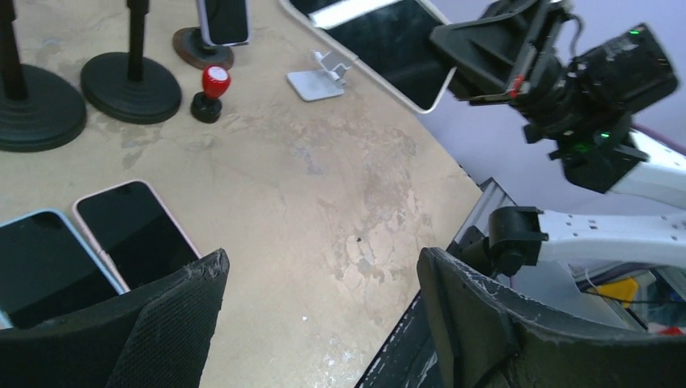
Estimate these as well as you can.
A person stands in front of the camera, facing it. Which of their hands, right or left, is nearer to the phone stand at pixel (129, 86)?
right
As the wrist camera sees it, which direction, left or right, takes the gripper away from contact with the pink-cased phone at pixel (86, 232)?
right
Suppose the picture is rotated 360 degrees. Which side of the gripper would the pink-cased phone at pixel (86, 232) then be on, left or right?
left
